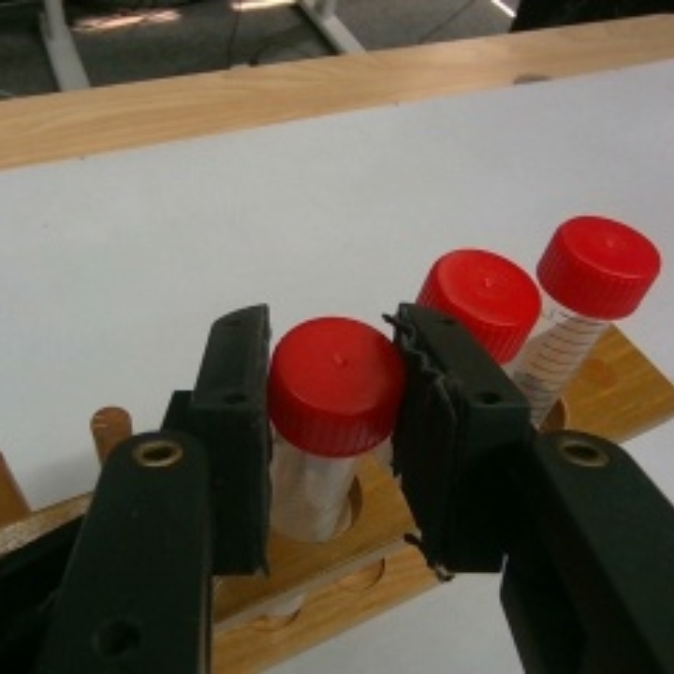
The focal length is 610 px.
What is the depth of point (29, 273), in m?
0.27
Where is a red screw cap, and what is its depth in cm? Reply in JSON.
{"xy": [599, 262], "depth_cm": 11.7}
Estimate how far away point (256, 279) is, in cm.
28.3
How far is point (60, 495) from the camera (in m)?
0.21
